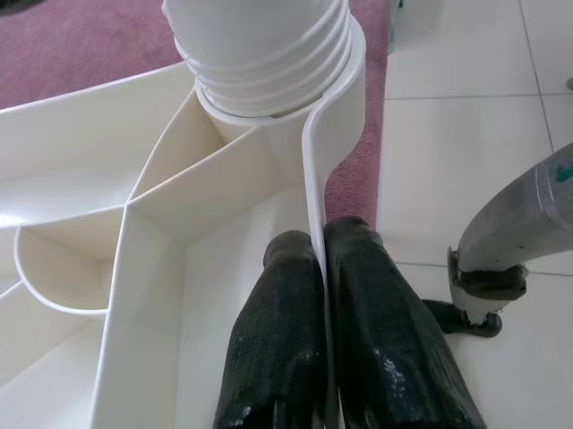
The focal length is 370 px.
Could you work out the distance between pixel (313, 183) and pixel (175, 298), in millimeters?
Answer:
approximately 94 millimetres
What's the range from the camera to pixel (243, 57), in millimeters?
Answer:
approximately 99 millimetres
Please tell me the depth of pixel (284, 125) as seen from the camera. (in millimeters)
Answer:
approximately 120 millimetres
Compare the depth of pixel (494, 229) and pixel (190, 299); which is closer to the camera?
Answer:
pixel (190, 299)
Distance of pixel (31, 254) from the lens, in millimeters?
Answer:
approximately 169 millimetres
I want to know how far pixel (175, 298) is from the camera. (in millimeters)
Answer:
approximately 159 millimetres
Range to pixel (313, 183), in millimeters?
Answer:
approximately 98 millimetres
